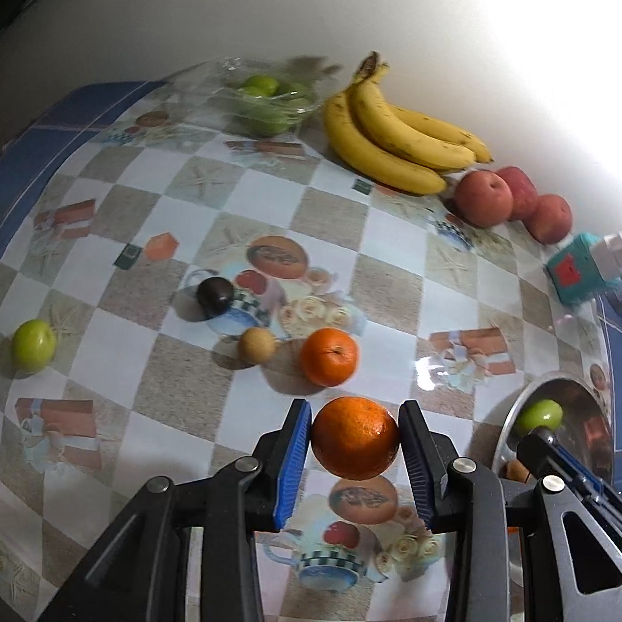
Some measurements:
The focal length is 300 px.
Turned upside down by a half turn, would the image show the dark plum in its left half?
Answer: no
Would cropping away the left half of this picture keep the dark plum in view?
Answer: no
